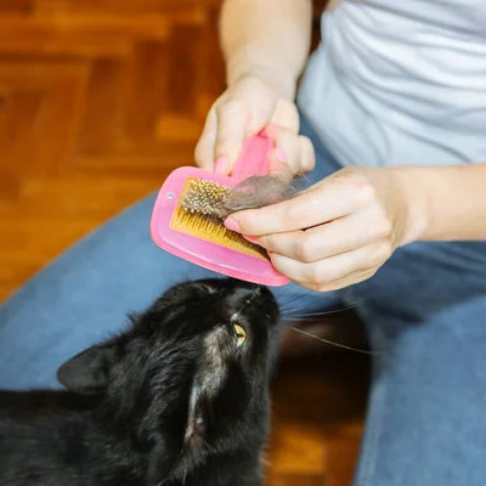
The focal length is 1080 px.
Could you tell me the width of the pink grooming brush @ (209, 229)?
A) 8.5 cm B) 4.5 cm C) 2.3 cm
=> A
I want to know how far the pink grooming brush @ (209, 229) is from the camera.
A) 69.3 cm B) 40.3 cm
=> A
